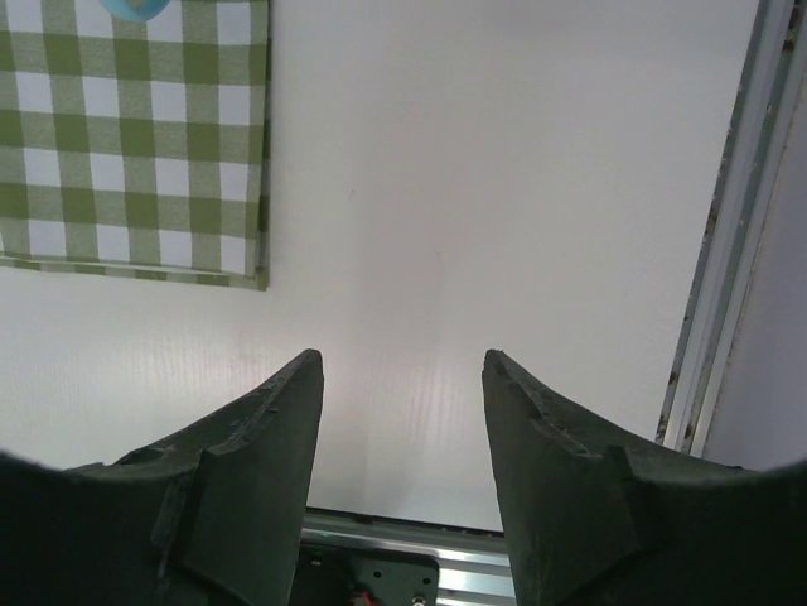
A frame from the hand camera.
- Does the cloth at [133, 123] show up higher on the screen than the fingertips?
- Yes
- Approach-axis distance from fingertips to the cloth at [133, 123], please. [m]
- Approximately 0.229 m
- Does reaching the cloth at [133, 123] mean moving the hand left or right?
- Left
